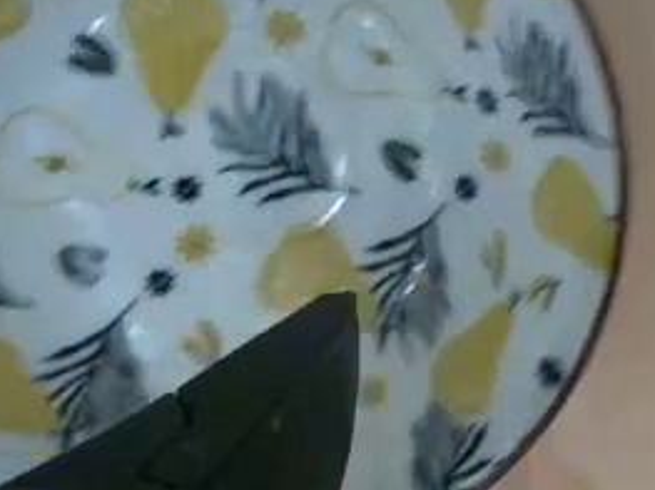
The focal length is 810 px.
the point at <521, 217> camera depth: 0.140 metres
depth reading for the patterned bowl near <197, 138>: 0.169 metres
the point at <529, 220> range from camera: 0.137 metres
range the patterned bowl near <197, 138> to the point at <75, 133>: 0.022 metres
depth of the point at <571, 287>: 0.125 metres
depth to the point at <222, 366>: 0.085 metres
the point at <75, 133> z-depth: 0.164 metres
